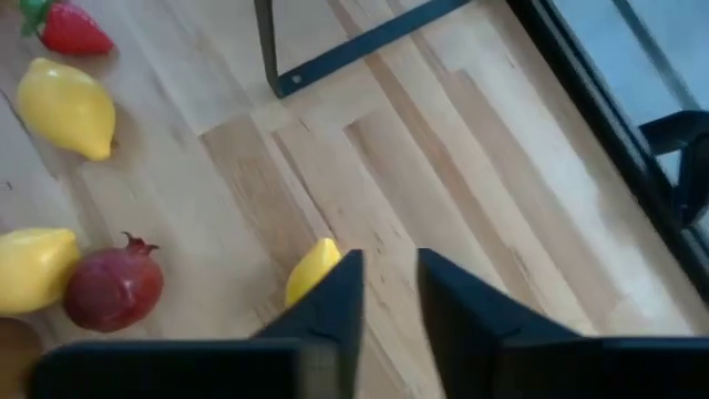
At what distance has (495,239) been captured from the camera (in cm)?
28.8

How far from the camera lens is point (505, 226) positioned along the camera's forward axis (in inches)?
11.46

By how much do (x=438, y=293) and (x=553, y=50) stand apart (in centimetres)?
30.0

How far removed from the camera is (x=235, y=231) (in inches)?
10.02

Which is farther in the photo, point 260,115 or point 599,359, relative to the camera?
point 260,115

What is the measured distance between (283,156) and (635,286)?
310 mm

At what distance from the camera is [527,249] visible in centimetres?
29.2

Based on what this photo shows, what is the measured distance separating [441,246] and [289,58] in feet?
0.611

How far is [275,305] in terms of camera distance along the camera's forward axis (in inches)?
9.68

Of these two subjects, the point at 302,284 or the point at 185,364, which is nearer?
the point at 185,364

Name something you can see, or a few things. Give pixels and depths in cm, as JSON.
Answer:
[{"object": "strawberry", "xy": [67, 32], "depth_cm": 22.3}, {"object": "dark red pomegranate", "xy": [112, 289], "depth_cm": 19.1}]

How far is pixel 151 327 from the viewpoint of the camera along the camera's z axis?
227 millimetres

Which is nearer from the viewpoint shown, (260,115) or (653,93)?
(260,115)

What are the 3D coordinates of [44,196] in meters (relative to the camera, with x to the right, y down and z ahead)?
(-0.201, -0.002, 0.226)

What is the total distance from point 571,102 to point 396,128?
15.8 centimetres

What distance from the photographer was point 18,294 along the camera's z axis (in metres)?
0.188

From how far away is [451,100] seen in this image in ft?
0.974

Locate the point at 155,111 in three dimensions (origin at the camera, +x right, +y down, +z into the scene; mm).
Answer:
(-147, -63, 255)
